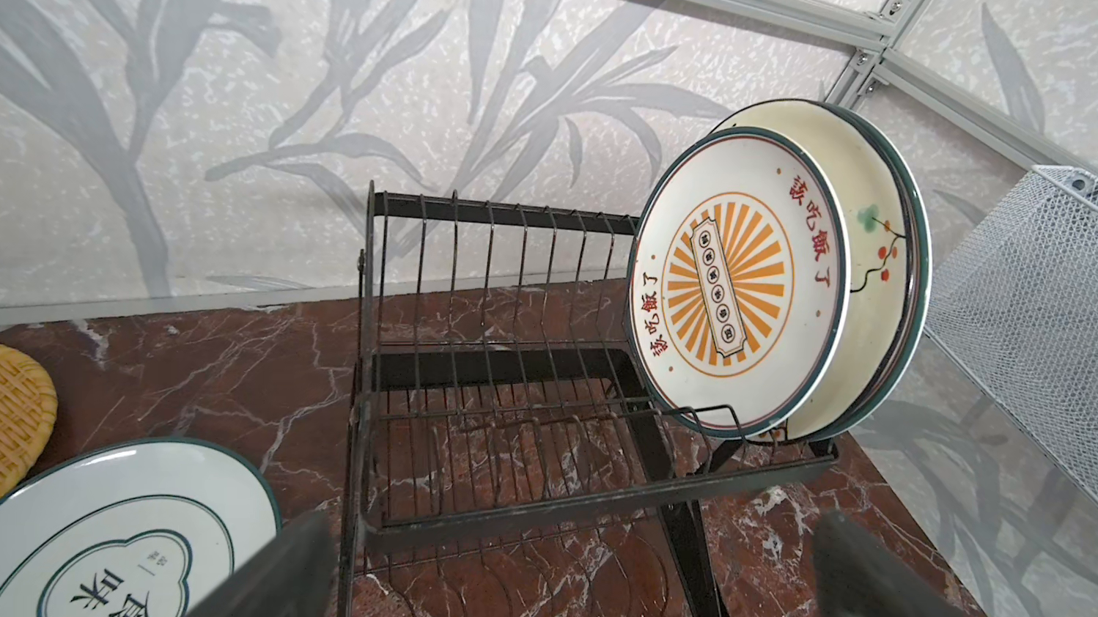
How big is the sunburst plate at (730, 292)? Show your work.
Real size ~ 17.4 cm
Opposite edges: (731, 436), (747, 129)
Size in the image = sqrt((747 - 731)**2 + (436 - 129)**2) = 307 px
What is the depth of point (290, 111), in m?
0.456
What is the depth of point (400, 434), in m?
0.479
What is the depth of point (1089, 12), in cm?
49.3
